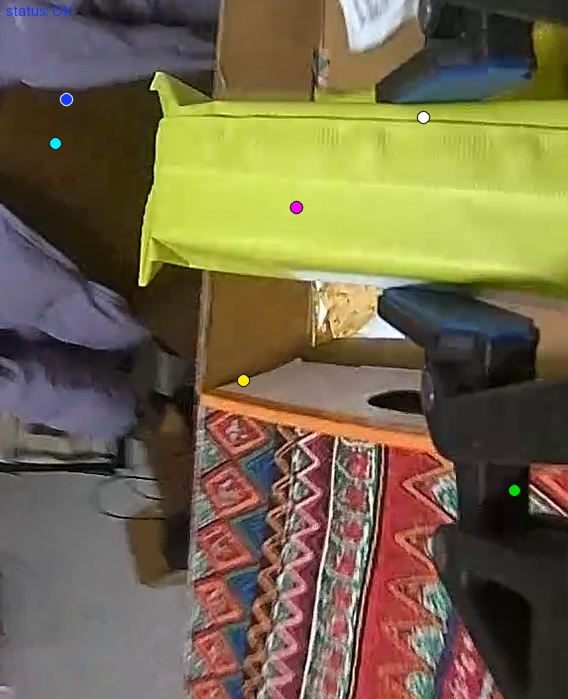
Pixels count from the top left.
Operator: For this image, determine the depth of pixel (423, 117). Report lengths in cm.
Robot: 12.8 cm
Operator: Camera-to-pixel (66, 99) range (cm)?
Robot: 95.1 cm
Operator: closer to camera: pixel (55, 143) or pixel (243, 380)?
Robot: Pixel (243, 380)
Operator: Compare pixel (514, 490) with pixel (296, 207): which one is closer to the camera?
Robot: Pixel (514, 490)
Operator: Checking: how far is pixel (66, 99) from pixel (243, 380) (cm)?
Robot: 74.5 cm
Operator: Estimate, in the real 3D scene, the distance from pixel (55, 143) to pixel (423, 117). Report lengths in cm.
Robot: 93.1 cm
